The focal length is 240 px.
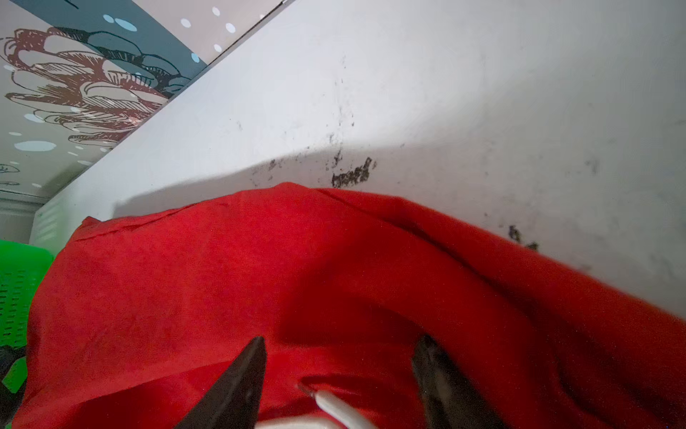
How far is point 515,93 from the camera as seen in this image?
9.7 centimetres

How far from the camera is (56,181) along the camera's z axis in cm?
49.6

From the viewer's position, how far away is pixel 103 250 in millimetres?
203

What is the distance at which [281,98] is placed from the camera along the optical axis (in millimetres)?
170

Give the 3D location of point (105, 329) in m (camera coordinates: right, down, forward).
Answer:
(-0.185, 0.087, 0.188)

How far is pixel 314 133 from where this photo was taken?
0.148 meters

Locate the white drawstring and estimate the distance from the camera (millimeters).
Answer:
[334, 404], 104 millimeters

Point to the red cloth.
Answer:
(259, 278)

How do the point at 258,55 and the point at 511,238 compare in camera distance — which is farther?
the point at 258,55

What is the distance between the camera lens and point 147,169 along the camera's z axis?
0.265 meters

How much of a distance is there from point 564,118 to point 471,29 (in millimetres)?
56

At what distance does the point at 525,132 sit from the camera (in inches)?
3.66

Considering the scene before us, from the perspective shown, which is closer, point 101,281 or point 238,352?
point 238,352

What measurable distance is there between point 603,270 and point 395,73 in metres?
0.113

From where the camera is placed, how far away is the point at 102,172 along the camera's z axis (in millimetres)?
340

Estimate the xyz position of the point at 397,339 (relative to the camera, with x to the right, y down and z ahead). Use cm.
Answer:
(2.3, 4.9, 9.8)

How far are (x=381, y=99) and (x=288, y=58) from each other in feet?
0.286

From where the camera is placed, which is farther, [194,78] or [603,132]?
[194,78]

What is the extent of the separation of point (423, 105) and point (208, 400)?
0.430ft
